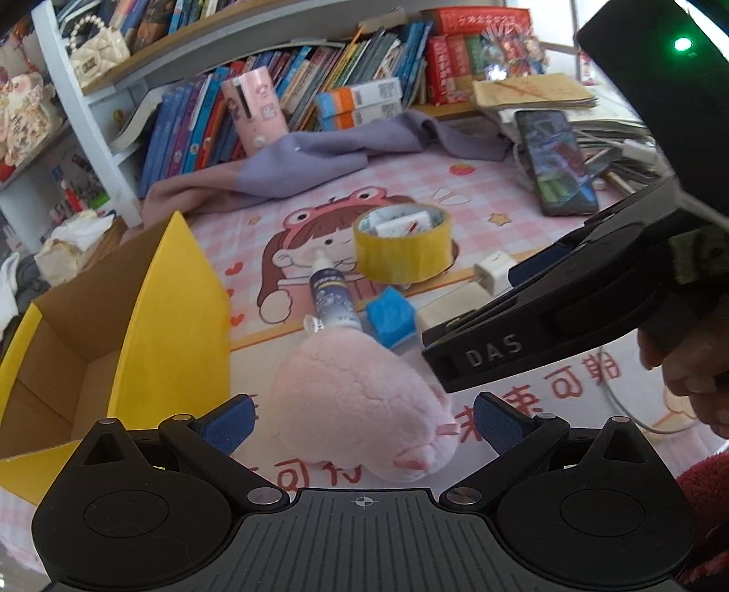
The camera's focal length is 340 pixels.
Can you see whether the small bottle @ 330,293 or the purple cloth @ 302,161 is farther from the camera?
The purple cloth
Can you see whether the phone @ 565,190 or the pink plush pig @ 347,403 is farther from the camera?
The phone
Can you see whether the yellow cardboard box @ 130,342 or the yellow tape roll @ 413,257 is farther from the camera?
The yellow tape roll
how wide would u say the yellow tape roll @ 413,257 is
8.3 centimetres
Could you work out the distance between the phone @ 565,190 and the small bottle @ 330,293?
29.0 centimetres
